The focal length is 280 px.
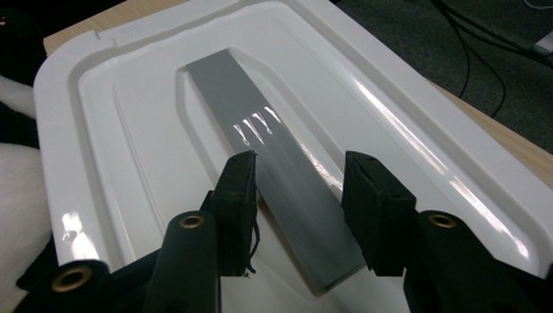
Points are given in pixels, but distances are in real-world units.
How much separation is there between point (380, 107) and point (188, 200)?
0.135 metres

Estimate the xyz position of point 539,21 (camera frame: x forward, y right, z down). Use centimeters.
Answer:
(132.5, 123.2, -63.1)

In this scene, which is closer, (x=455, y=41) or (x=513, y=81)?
(x=513, y=81)

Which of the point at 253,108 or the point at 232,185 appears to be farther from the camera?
the point at 253,108

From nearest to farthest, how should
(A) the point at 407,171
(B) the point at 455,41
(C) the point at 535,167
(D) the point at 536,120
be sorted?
(A) the point at 407,171, (C) the point at 535,167, (D) the point at 536,120, (B) the point at 455,41

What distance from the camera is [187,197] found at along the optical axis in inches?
6.46

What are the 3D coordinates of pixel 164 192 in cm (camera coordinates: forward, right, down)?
(16.7, -6.6, 2.1)

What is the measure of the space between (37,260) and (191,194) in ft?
0.361

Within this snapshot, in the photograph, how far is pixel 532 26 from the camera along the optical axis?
1.309 metres

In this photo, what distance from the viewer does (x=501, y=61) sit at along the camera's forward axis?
3.960 feet

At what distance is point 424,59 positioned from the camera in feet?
4.027

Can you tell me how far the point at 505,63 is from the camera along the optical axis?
120.4cm

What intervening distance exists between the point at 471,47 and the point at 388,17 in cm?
39.8

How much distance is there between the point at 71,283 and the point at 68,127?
165 mm

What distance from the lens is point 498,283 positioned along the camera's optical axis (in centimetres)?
5.2

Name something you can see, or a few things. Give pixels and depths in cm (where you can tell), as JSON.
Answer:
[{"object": "white glossy lid", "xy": [132, 171], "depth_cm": 17.6}, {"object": "flat grey handle strip", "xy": [274, 164]}]

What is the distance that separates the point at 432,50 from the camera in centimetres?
125.3

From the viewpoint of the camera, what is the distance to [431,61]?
121.7 centimetres
